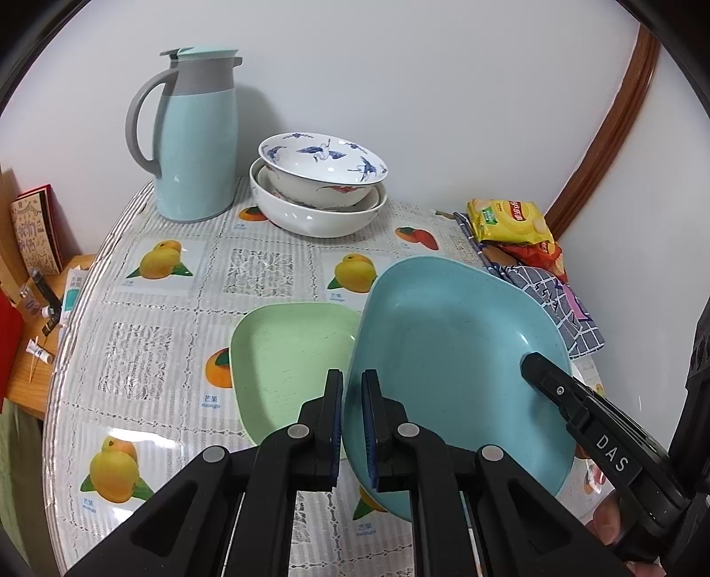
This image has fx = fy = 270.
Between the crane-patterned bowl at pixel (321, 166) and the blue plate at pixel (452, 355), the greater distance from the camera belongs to the crane-patterned bowl.
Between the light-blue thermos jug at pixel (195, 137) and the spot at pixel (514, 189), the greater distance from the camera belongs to the spot at pixel (514, 189).
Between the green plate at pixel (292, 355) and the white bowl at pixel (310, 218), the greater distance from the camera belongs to the white bowl.
